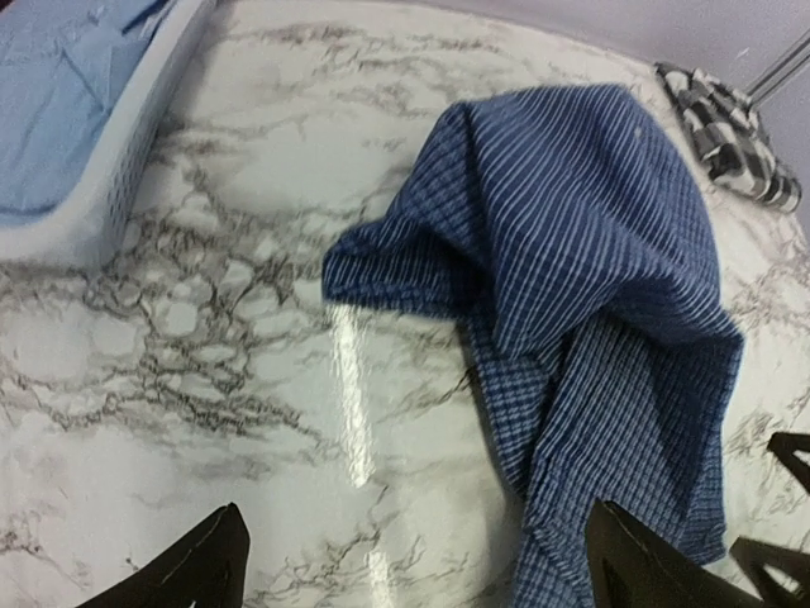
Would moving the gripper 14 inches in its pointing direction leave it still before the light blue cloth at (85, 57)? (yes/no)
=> no
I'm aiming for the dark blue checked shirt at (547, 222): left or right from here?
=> right
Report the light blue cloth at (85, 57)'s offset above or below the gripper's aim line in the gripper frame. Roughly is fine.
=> up: 7 inches
